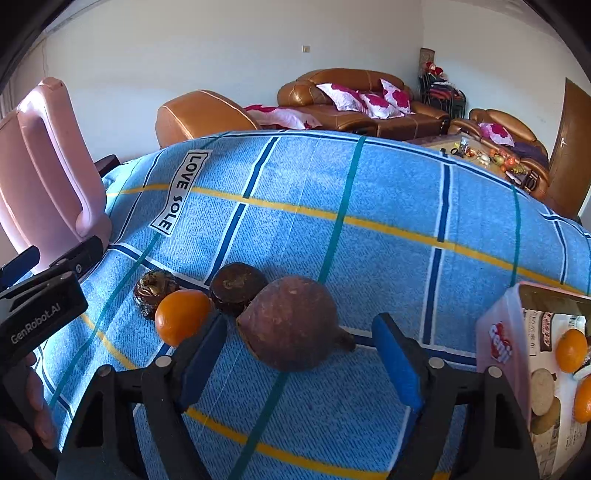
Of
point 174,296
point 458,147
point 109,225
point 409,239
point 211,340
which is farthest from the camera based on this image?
point 458,147

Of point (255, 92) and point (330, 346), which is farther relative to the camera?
point (255, 92)

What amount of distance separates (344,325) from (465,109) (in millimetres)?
4191

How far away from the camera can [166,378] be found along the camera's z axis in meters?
0.060

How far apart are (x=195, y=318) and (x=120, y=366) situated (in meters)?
0.079

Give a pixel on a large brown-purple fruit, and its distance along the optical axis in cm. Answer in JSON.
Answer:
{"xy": [292, 321], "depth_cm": 9.4}

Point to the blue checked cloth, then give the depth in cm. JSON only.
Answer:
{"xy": [369, 192], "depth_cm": 16.1}

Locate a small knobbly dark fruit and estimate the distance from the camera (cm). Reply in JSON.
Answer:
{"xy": [153, 292], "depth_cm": 13.1}

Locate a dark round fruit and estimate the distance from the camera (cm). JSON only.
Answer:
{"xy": [236, 284], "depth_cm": 13.3}

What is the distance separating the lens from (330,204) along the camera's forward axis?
0.167 m

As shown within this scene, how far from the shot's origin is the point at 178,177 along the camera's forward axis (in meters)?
0.201

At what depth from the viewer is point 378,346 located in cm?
10.0

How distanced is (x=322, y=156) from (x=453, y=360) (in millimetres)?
182

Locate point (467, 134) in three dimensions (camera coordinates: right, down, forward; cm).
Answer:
(211.3, -149.1, 194.7)

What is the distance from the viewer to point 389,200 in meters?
0.157

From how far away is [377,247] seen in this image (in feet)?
0.503

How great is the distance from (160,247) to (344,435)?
20.4 centimetres

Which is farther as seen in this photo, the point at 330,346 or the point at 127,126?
the point at 127,126

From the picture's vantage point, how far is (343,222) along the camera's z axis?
0.162 m

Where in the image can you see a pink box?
[499,343]

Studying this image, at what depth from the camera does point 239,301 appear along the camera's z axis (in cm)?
12.8

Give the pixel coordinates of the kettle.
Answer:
[48,174]

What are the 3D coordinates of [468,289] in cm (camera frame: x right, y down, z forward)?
(12.6, 2.6, 13.1)
